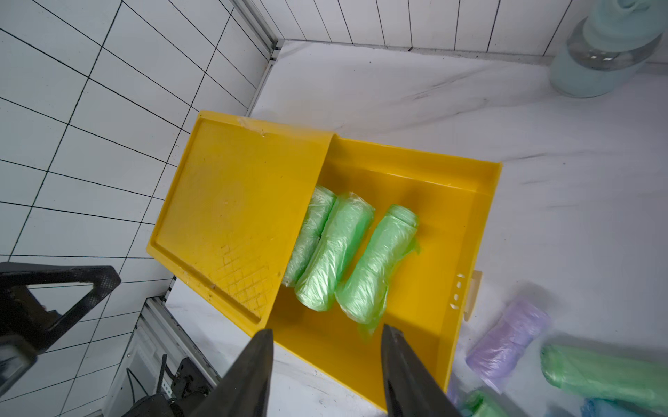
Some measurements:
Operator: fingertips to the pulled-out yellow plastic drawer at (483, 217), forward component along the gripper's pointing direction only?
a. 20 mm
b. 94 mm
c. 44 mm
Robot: b.
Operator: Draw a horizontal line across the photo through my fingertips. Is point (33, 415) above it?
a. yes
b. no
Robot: b.
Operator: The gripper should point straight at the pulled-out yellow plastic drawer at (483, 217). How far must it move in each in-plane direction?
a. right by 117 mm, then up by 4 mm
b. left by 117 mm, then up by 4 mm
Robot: a.
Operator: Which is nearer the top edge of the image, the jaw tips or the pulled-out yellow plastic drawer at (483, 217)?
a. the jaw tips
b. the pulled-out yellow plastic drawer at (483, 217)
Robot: b.
